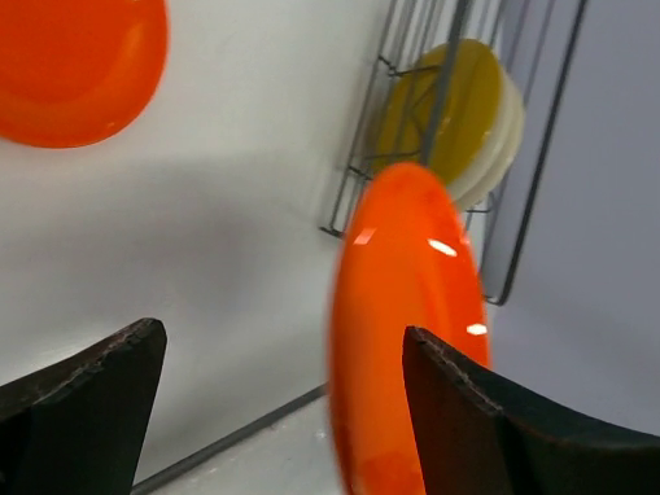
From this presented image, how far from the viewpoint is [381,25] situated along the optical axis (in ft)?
1.693

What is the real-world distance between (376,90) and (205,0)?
212 mm

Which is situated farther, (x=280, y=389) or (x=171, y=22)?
(x=280, y=389)

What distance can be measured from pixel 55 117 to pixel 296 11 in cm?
22.5

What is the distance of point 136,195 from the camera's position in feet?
1.112

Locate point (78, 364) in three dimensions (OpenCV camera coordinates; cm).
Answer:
(-5.3, 2.4, 10.2)

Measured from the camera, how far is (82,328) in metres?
0.321

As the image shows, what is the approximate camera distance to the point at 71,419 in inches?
3.54

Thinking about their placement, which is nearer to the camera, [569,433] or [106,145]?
[569,433]

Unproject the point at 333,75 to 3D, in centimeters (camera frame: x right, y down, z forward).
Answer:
(0.3, -15.6, 47.4)

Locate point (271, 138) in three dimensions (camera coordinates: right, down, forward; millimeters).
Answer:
(-49, -90, 426)

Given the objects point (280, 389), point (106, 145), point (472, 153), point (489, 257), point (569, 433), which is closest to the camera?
point (569, 433)

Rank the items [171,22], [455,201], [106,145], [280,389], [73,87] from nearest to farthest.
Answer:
[73,87] < [106,145] < [171,22] < [455,201] < [280,389]

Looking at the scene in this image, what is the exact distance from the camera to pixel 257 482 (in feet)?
1.548

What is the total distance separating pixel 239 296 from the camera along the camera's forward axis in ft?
1.388

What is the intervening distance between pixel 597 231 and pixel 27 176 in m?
0.706

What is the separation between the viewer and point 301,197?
465mm

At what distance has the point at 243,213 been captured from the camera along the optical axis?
1.358 feet

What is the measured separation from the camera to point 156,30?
1.058 feet

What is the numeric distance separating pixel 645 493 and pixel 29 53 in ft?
1.059

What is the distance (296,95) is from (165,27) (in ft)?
0.452

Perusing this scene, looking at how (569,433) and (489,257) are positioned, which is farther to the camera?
(489,257)
